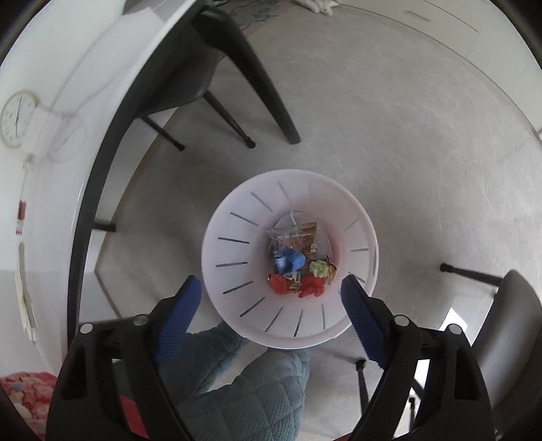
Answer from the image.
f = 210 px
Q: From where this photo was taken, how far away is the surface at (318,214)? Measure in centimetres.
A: 40.0 cm
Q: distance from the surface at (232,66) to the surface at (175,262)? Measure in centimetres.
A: 118.7 cm
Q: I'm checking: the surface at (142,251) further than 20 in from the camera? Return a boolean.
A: true
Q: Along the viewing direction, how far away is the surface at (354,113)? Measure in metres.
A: 0.785 m
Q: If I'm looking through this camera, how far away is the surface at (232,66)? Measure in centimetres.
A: 101.5 cm
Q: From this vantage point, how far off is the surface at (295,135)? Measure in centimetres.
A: 76.8 cm
